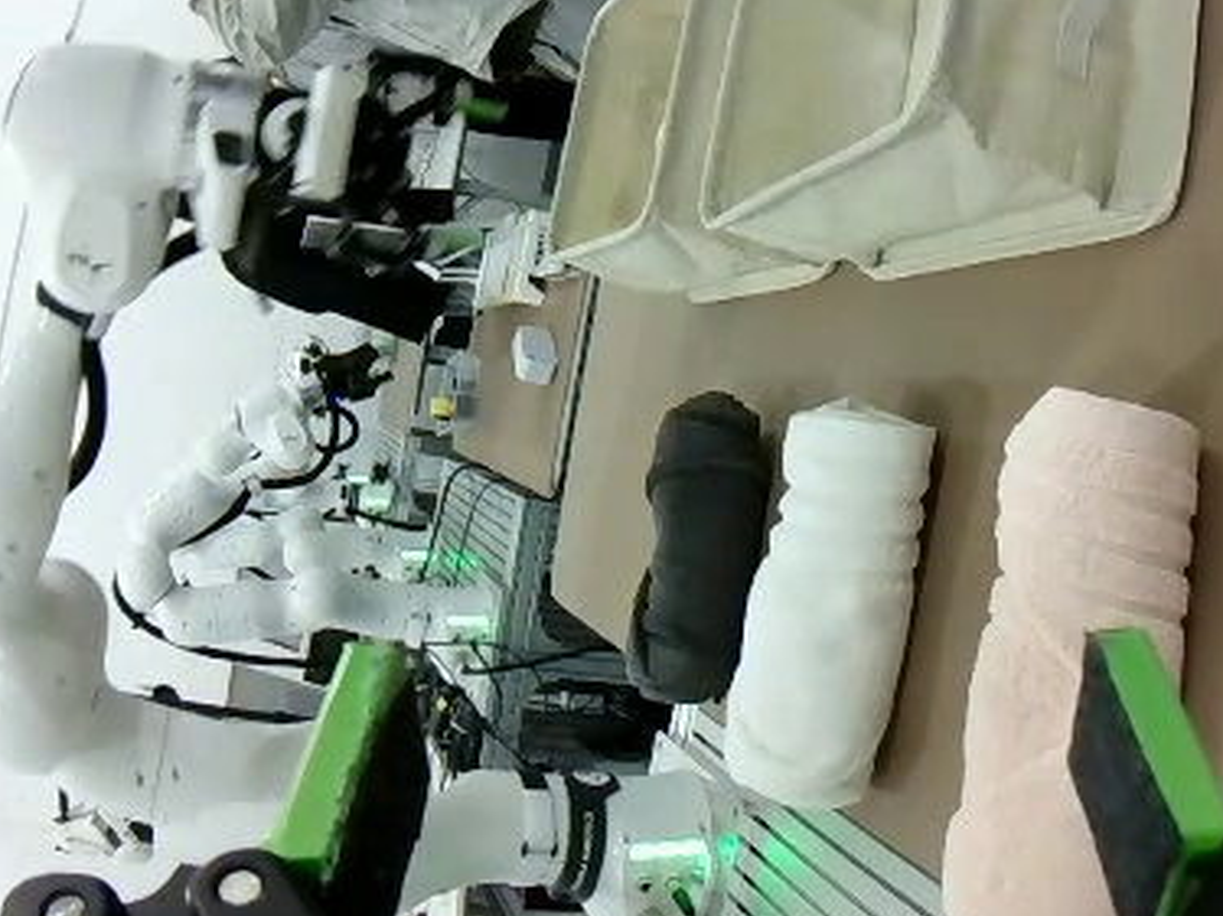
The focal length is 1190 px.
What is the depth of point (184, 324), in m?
4.701
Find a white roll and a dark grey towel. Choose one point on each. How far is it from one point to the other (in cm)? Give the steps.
White roll: at (823, 643), depth: about 58.5 cm
Dark grey towel: at (709, 480), depth: about 77.9 cm
Difference in the image plane: about 9.2 cm
Depth difference = 77.9 - 58.5 = 19.4 cm
Total distance = sqrt(difference in the image plane^2 + depth difference^2) = sqrt(9.2^2 + 19.4^2) = 21.5 cm
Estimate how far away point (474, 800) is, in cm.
100.7
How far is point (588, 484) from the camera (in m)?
1.210
